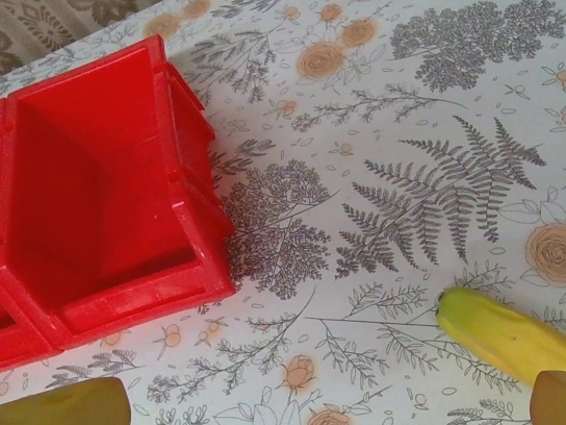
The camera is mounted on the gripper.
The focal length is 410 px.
Along the gripper's pointing direction, how far is the fingertip plane from the containers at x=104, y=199? Reply in plain English.
=> The forward distance from the fingertips along the tool axis to the containers is 24.7 cm.
Is the containers right of the gripper or left of it? Reply in plain English.
=> Horizontally, the containers are offset from the gripper to the left.
